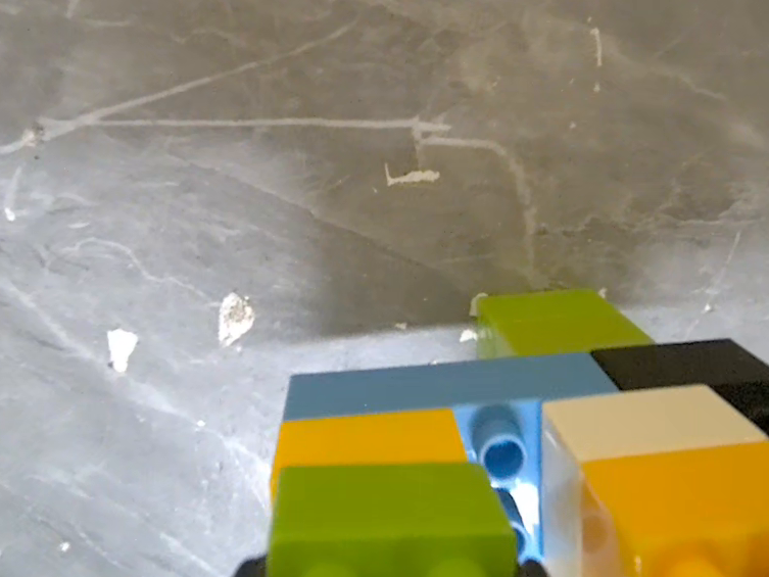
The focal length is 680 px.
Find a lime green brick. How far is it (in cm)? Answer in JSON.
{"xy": [387, 539], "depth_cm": 8.4}
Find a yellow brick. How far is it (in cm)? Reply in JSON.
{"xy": [415, 437], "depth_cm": 11.3}
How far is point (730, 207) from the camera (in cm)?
18.3
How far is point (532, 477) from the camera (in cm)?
12.5
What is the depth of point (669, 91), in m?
0.18
